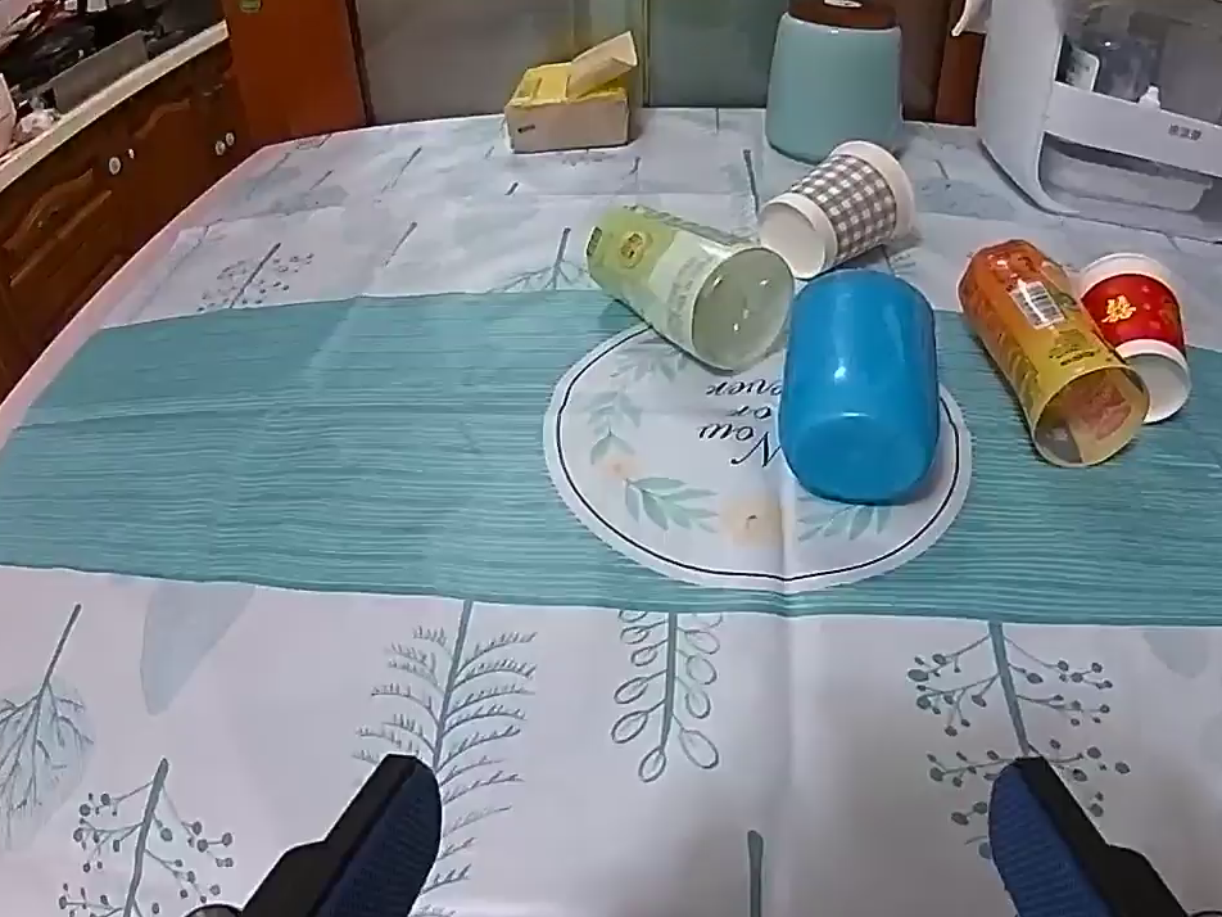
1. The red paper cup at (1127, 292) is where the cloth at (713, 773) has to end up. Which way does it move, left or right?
right
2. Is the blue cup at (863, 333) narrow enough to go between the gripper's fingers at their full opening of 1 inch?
Nope.
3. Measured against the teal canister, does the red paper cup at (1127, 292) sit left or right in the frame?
right
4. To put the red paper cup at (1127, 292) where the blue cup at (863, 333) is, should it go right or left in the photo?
left
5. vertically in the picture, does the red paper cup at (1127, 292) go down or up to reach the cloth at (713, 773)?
down
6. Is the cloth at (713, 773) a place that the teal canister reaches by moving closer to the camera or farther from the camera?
closer
